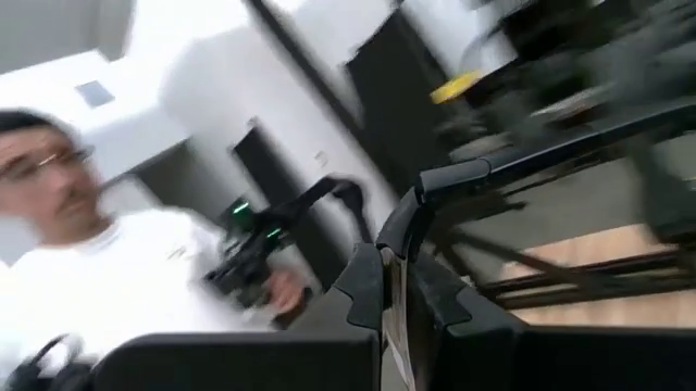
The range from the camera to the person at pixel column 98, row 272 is 0.61 m.
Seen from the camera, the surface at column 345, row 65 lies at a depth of 3.20 m.
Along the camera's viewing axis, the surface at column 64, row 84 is 2.30 m out.
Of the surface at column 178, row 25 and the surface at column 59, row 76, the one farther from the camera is the surface at column 178, row 25.
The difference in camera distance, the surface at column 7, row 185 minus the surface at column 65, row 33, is -1.73 m.
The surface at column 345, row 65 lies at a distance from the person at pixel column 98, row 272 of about 2.93 m.
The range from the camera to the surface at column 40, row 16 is 2.11 m.
